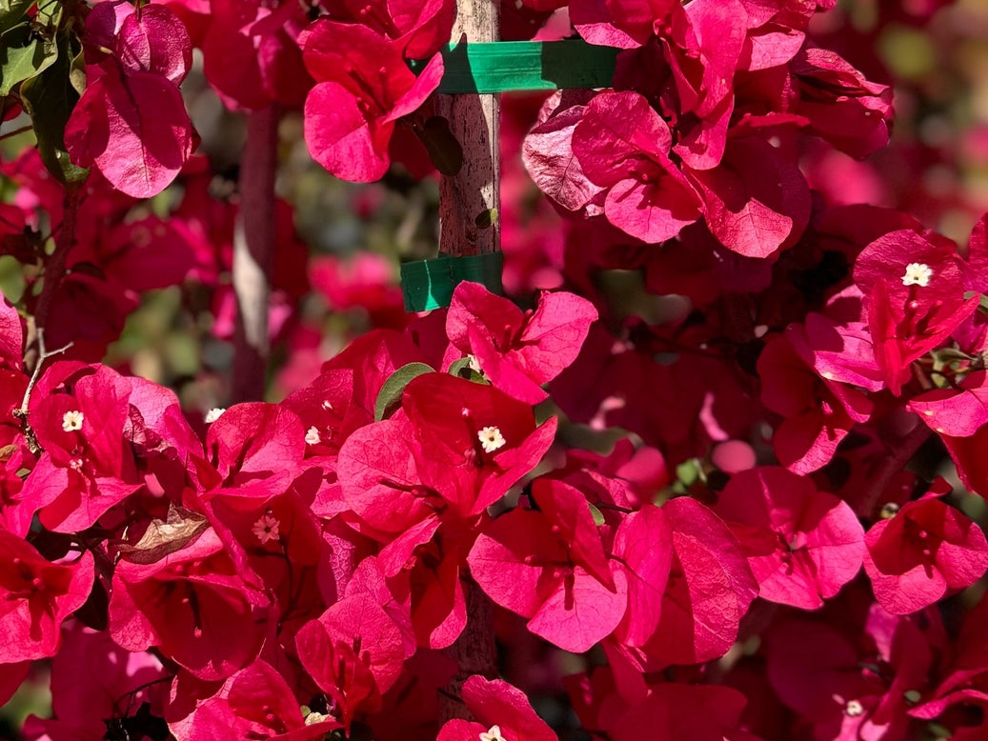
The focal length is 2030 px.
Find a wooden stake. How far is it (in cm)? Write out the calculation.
Pixel: (254, 255)
Edges: (246, 398), (263, 110)
Size in pixels = sqrt((263 - 246)^2 + (398 - 110)^2) = 289 px
Actual size ≈ 11.8 cm
Depth = focal length * actual size / size in pixels = 2030 * 11.8 / 289 = 82.9 cm
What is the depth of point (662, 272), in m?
0.732
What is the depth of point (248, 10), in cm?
74.2
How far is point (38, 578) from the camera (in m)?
0.660
